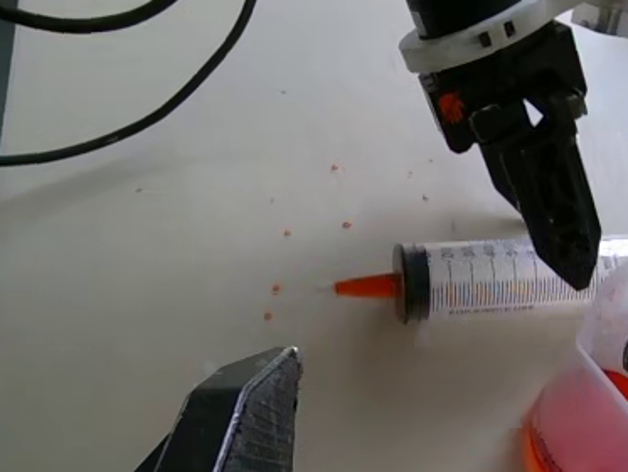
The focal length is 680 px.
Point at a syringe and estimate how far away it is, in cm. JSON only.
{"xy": [438, 278], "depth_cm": 28.1}
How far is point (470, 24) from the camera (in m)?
0.219
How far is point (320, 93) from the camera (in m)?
0.352
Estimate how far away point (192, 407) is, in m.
0.075
